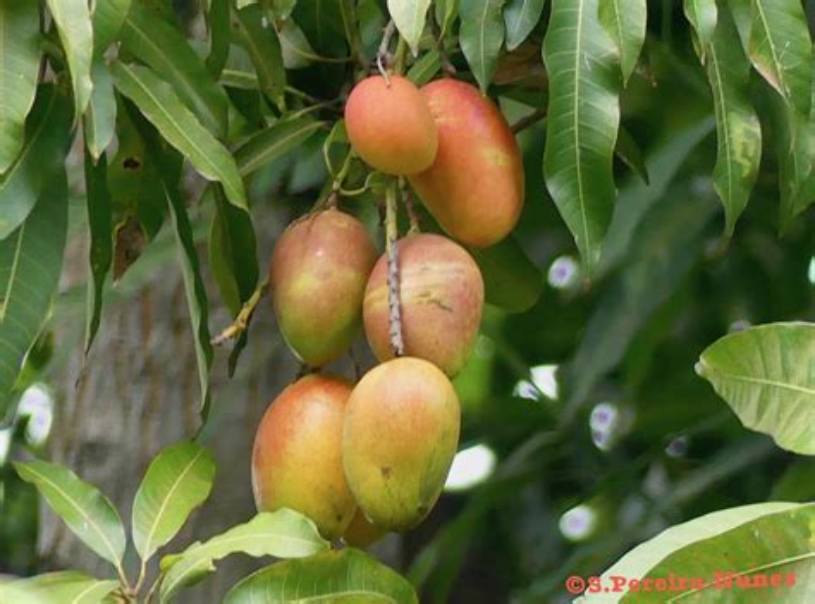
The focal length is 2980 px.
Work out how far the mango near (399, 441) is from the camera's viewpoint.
That's 171.7cm.
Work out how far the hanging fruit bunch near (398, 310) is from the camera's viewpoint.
That's 176.2cm.
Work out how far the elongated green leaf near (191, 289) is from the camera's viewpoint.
That's 190.8cm.
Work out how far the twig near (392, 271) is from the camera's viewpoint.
That's 177.5cm.
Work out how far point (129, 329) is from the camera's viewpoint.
That's 237.4cm.
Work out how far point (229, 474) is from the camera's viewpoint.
That's 230.7cm.
